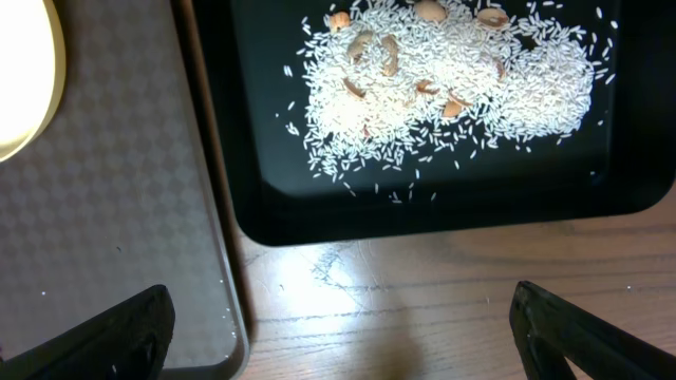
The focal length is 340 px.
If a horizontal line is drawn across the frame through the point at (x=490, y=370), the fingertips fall above it.
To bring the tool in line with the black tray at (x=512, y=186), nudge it right.
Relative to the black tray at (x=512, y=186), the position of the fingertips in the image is lower.
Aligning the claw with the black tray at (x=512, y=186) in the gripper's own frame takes 0.129 meters right and 0.031 meters down.
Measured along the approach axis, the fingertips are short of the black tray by 0.156 meters.
